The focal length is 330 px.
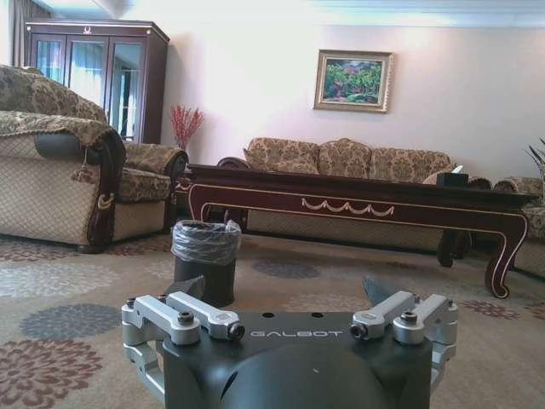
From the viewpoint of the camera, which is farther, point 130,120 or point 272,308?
point 130,120

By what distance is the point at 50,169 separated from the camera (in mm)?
1707

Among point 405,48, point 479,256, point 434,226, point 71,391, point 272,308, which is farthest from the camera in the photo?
point 405,48

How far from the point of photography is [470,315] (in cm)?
127.8

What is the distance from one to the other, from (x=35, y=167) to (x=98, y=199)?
0.389 metres

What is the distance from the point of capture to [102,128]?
61.14 inches

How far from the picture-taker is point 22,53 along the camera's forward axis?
12.365 feet

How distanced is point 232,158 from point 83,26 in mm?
2406

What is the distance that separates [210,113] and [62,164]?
7.932 feet

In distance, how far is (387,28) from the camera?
140.73 inches

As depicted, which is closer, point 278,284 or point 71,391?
point 71,391

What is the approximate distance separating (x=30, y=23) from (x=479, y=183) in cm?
487.9

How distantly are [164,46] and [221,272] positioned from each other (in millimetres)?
3585

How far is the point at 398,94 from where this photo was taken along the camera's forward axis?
3.580 metres

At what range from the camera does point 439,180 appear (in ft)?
5.954

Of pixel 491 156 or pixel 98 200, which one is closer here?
pixel 98 200

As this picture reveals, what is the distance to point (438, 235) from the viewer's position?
2.571 m

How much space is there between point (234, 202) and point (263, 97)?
2.394 metres

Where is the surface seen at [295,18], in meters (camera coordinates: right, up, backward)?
(0.299, 2.111, -3.711)

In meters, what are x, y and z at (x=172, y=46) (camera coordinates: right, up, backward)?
(-1.143, 1.913, -3.955)

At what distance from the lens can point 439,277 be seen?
1.909 m

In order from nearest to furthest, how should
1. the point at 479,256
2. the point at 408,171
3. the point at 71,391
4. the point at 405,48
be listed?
the point at 71,391, the point at 479,256, the point at 408,171, the point at 405,48

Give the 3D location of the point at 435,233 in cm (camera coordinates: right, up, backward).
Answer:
(131.8, -21.3, -261.7)
